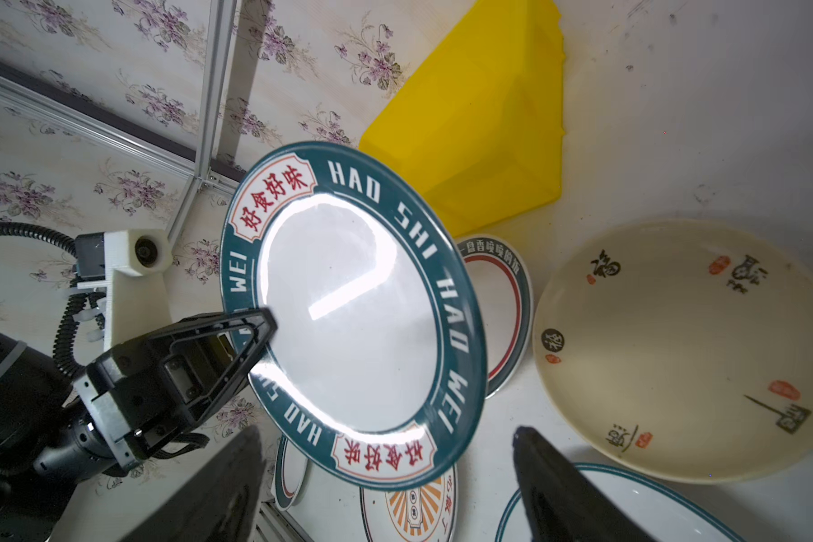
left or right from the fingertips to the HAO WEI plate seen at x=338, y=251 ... left
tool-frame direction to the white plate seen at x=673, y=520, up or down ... down
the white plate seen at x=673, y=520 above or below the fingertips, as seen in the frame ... below
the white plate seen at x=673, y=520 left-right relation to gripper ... right
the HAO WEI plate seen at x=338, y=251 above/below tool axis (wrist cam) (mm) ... 25 up
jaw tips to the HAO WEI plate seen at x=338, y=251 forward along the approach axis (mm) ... 82
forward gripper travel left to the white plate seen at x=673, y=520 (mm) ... 27
